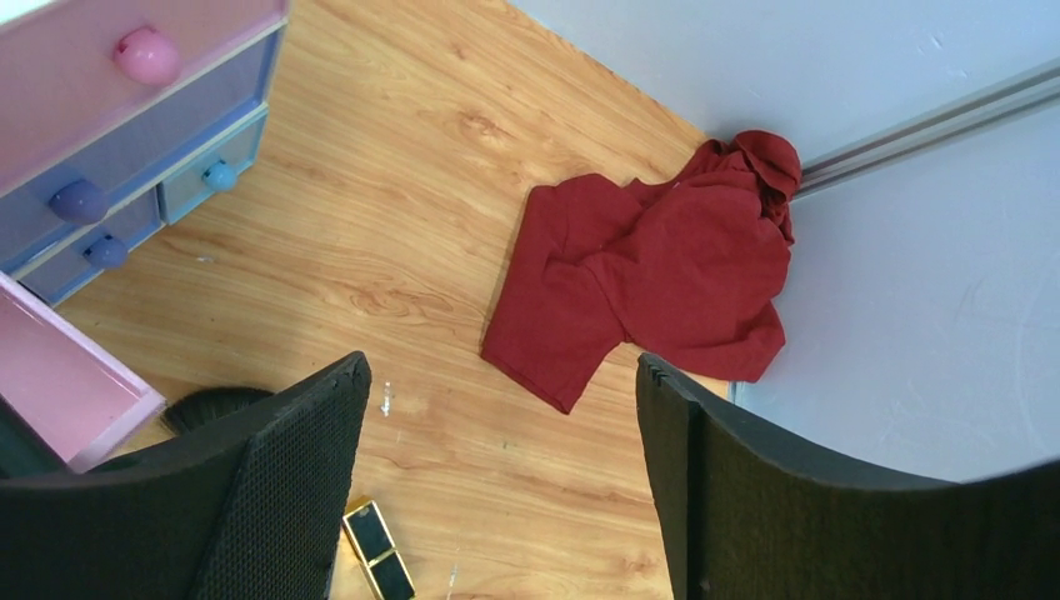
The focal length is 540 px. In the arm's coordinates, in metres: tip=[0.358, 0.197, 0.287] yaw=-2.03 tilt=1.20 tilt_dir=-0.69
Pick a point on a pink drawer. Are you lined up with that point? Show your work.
Pink drawer: pixel (68, 96)
Where the gripper would land if it went straight down: (316, 413)
Error right in the picture: about -0.122 m
Error up in the picture: about 0.087 m
Picture right, in the arm's axes = (cos(yaw), sin(yaw)) = (cos(-2.03), sin(-2.03)) = (-0.443, -0.896)
Picture up, in the arm's axes = (-sin(yaw), cos(yaw)) = (0.896, -0.443)
Move = error right * picture right + error up * picture up = -0.122 * (-0.443, -0.896) + 0.087 * (0.896, -0.443) = (0.132, 0.071) m
New position = tip + move = (0.358, 0.197) + (0.132, 0.071) = (0.490, 0.268) m
Distance to move = sqrt(0.132^2 + 0.071^2) = 0.150 m
Lined up (within 0.02 m)? 0.150 >= 0.02, so no
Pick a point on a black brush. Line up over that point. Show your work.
Black brush: pixel (211, 403)
Where the gripper would land if it went straight down: (316, 413)
Error right in the picture: about -0.065 m
Error up in the picture: about 0.003 m
Picture right, in the arm's axes = (cos(yaw), sin(yaw)) = (cos(-2.03), sin(-2.03)) = (-0.443, -0.896)
Picture up, in the arm's axes = (-sin(yaw), cos(yaw)) = (0.896, -0.443)
Move = error right * picture right + error up * picture up = -0.065 * (-0.443, -0.896) + 0.003 * (0.896, -0.443) = (0.031, 0.057) m
New position = tip + move = (0.358, 0.197) + (0.031, 0.057) = (0.389, 0.254) m
Distance to move = sqrt(0.031^2 + 0.057^2) = 0.065 m
Lined up before moving (within 0.02 m)? 0.065 >= 0.02, so no
